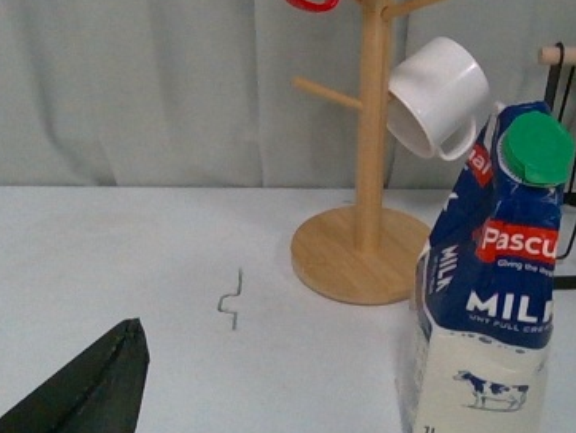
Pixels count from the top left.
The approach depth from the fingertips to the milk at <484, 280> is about 153 mm.
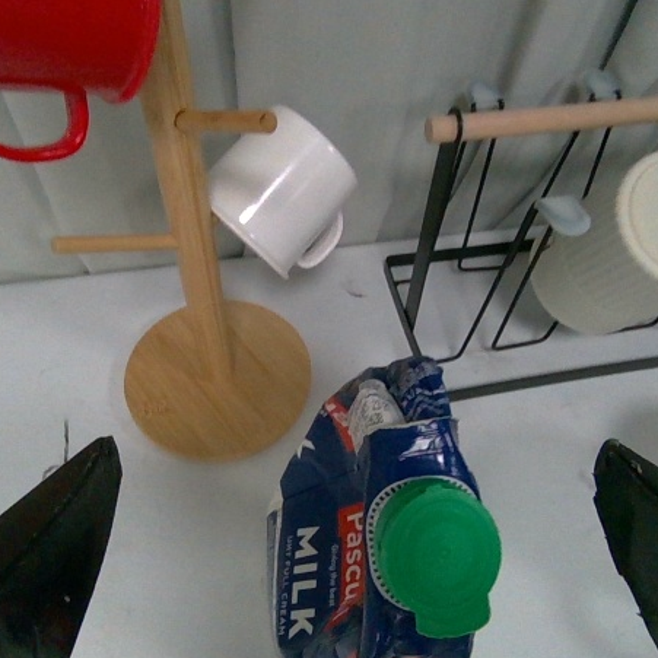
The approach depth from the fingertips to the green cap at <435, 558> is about 11 mm.
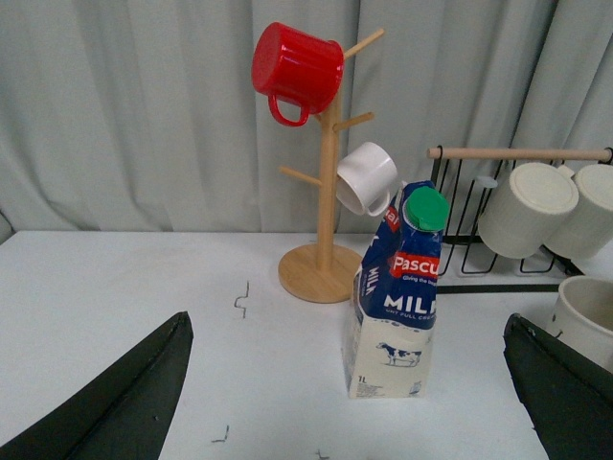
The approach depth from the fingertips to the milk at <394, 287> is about 154 mm.
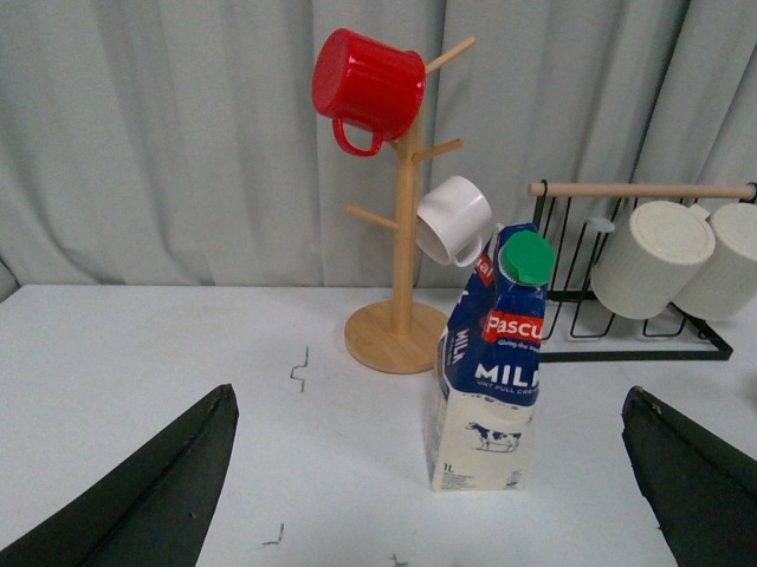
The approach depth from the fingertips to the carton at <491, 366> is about 152 mm.
